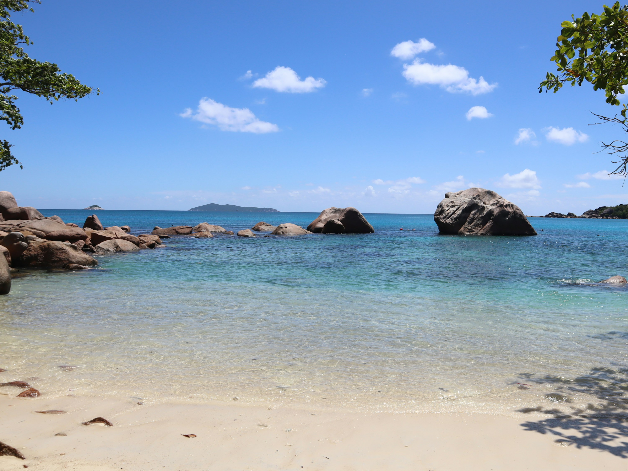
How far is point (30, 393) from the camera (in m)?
5.164
